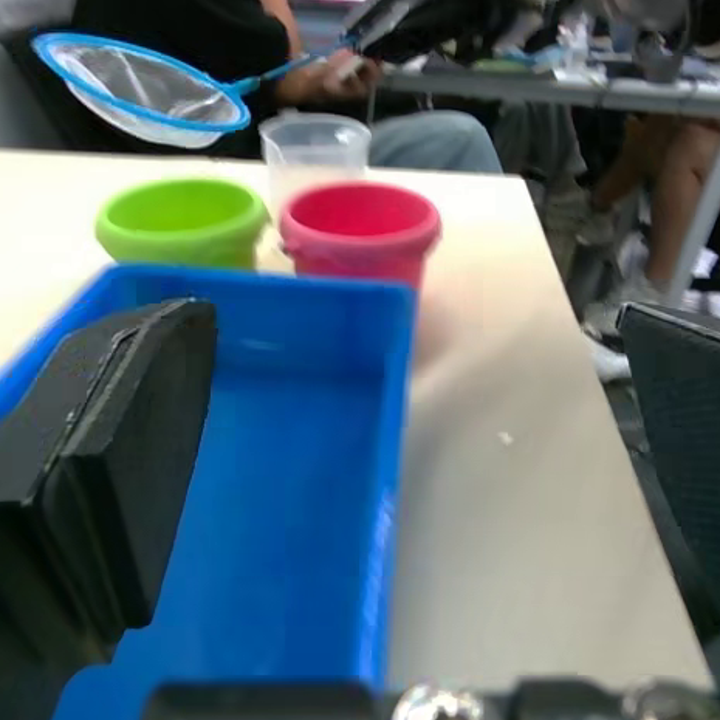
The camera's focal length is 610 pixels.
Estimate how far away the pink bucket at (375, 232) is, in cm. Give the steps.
Real span ≈ 10.4 cm
Edge pixels: (280, 221), (435, 240)
Span in pixels = √((435 − 280)² + (240 − 221)²) = 156 px
Depth = focal length × real span / span in pixels = 610 × 10.4 / 156 = 40.7 cm
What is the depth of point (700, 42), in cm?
38.0
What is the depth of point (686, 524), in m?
0.081
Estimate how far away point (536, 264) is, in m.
0.548
